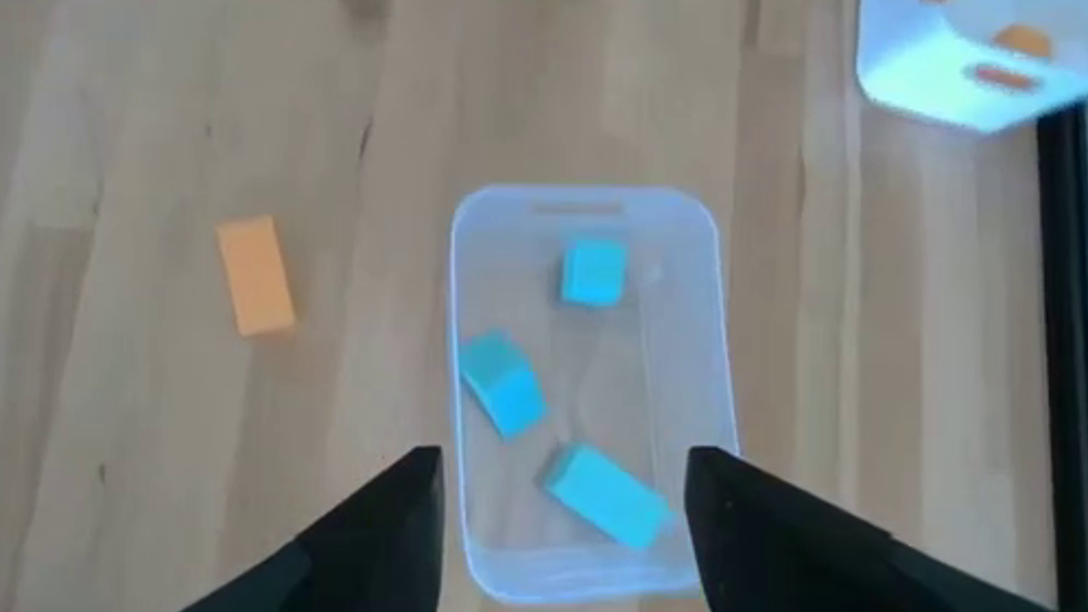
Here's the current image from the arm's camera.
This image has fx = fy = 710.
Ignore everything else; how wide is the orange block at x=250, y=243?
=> 0.031 meters.
